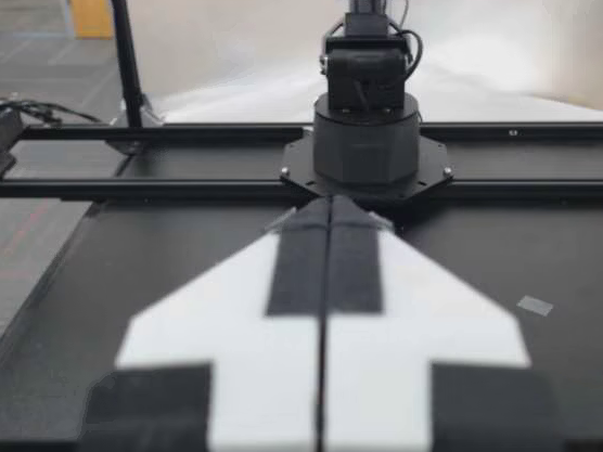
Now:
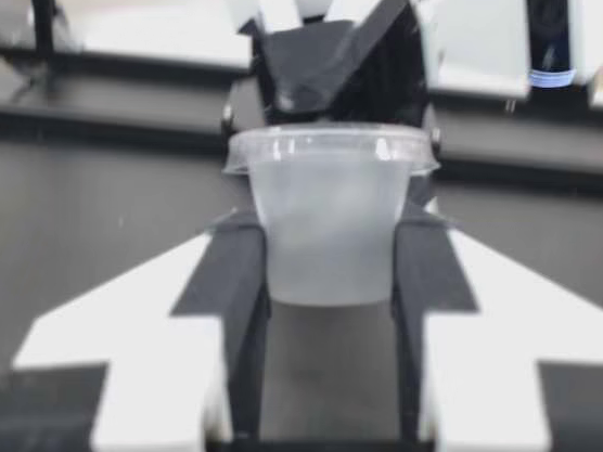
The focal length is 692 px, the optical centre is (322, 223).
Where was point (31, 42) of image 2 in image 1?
[125, 125]
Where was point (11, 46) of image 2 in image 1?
[107, 127]
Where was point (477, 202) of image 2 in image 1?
[484, 221]
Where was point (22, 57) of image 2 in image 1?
[119, 140]
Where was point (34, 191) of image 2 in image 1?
[152, 249]
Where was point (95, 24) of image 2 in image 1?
[171, 102]
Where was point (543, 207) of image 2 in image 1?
[537, 219]
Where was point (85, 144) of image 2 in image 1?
[180, 206]
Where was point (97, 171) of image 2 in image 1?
[193, 228]
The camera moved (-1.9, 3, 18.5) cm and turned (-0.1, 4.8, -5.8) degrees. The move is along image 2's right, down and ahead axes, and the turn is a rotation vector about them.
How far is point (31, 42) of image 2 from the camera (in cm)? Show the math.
Match in image 1: (125, 125)
Lens distortion: small
Without the rotation = (125, 125) rotated by (0.1, -4.8, 5.8) degrees = (72, 98)
Shift in y = 98 - 42 = 56 px
Pixels from centre = 98 - 223 = -125 px
Depth = (focal length * move down - pixels from centre * move ahead) / shift = (692 * 3 - (-125) * 18.5) / 56 = (2076 - (-2312.5)) / 56 = 4388.5 / 56 = 78.4 cm
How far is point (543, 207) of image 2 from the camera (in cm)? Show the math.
Match in image 1: (537, 219)
Lens distortion: small
Without the rotation = (537, 219) rotated by (0.1, -4.8, 5.8) degrees = (474, 236)
Shift in x = 474 - 543 = -69 px
Pixels from centre = 474 - 322 = 152 px
Depth = (focal length * move right - pixels from centre * move ahead) / shift = (692 * (-1.9) - 152 * 18.5) / (-69) = (-1314.8 - 2812) / (-69) = -4126.8 / (-69) = 59.8 cm
